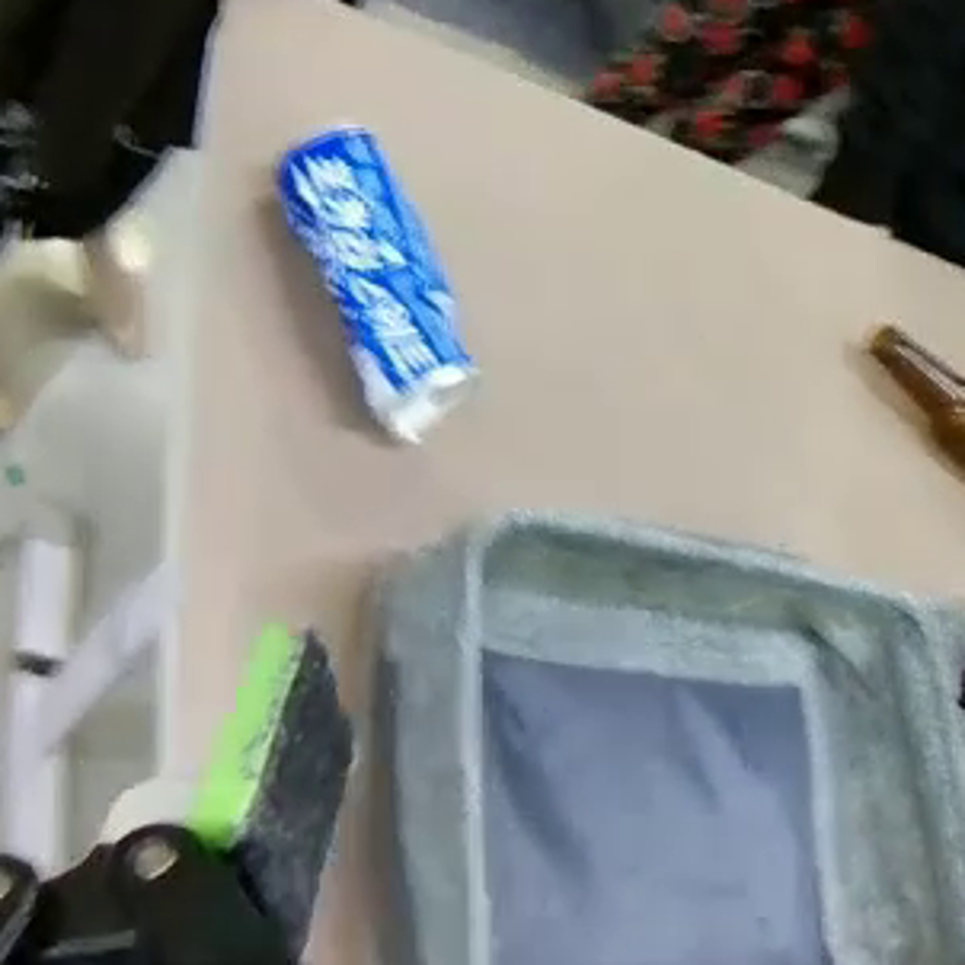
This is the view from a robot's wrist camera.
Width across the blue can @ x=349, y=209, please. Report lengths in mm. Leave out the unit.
49
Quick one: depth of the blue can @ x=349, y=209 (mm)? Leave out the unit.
499
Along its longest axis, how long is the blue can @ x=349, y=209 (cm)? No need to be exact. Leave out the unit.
14
